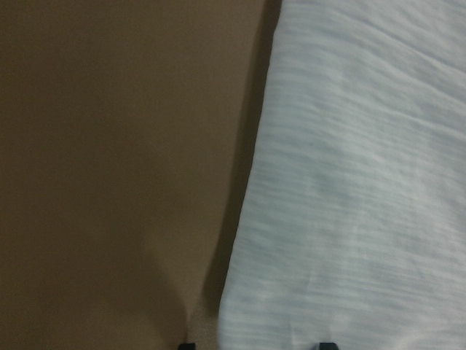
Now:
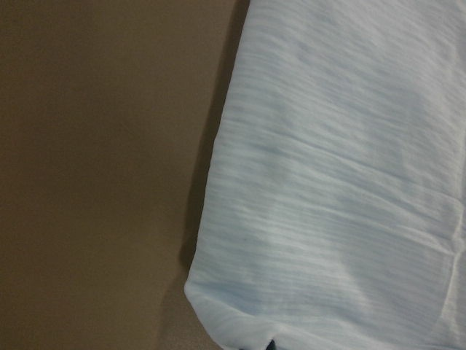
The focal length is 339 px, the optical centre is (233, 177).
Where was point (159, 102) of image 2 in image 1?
out of view
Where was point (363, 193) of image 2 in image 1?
[446, 98]
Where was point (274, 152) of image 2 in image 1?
[346, 40]
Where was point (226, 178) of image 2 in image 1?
[290, 68]
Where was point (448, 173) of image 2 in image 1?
out of view
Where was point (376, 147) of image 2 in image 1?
[460, 44]
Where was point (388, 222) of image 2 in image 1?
out of view
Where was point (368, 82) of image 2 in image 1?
out of view
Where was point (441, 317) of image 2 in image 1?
out of view
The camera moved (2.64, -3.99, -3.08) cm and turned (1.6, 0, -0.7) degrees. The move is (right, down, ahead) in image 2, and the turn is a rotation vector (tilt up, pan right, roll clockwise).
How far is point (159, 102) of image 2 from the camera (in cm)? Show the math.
Same point in image 1: out of view, so can't triangulate
Depth by eye ≈ 16.5 cm
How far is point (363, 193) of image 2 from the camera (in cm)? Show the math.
Same point in image 1: (446, 98)
Lens distortion: small
Corrected for the turn = (446, 98) rotated by (-1.6, 0, 0.7) degrees = (446, 111)
Parallax in x = 446 − 363 = 83 px
Pixels from centre = 446 − 233 = 213 px
Depth = (focal length × move right − pixels from centre × move ahead) ÷ parallax = (339 × 2.64 − 213 × (-3.08)) ÷ 83 = (894.96 − (-656.04)) ÷ 83 = 1551 ÷ 83 = 18.7 cm
